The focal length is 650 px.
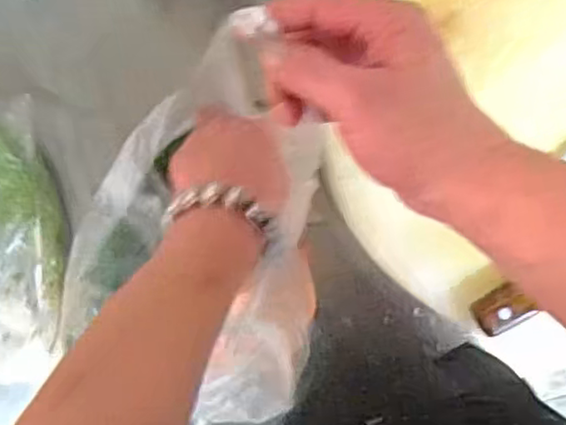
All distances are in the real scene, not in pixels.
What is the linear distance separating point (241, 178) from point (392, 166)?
0.145 meters

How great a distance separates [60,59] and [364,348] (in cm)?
38.5

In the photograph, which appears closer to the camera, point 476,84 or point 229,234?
point 229,234

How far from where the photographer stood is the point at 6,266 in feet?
1.774

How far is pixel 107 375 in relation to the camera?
0.300 m

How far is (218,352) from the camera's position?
43.4 cm

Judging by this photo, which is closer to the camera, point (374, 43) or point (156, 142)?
point (374, 43)

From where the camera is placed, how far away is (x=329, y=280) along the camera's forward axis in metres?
0.601

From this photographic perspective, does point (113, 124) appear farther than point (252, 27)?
Yes

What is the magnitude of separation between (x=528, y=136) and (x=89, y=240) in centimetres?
38.4

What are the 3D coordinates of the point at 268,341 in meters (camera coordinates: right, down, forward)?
(-0.011, 0.088, 0.443)

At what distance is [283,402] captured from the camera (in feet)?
1.449

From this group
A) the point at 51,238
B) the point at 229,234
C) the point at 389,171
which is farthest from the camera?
the point at 51,238

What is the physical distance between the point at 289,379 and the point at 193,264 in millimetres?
125

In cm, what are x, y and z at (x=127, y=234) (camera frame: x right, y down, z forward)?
(-12.7, 1.8, 51.9)

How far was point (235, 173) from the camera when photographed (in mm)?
446

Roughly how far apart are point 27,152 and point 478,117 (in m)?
0.379

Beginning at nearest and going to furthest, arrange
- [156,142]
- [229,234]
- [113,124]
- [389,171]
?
[389,171] < [229,234] < [156,142] < [113,124]

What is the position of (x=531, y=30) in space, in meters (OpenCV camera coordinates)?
(0.202, -0.149, 0.558)

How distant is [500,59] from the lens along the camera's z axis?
559 mm

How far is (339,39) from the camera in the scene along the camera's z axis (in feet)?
1.126

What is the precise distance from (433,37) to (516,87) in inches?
10.57

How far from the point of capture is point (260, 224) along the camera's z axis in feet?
1.385
